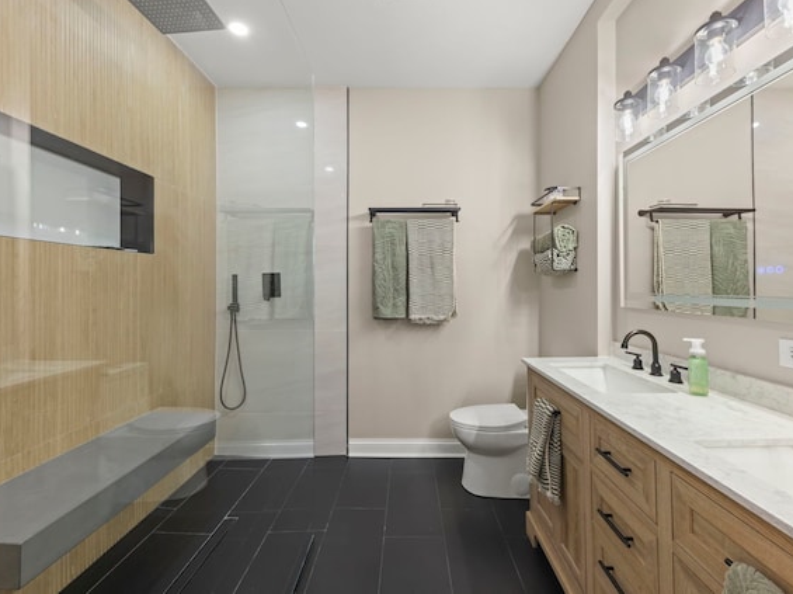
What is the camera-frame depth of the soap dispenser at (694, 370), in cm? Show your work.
Edges: (694, 338), (700, 396)
Physical size across the line of sight ≈ 19.4 cm
Size in the image = √((700 - 694)² + (396 - 338)²) = 58 px
Focal length ≈ 380 px
Depth = focal length × physical size / size in the image = 380 × 19.4 / 58 = 127.1 cm
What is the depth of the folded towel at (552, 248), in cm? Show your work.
Edges: (558, 224), (558, 273)
Physical size across the line of sight ≈ 28.0 cm
Size in the image = 273 - 224 = 49 px
Depth = focal length × physical size / size in the image = 380 × 28.0 / 49 = 217.1 cm
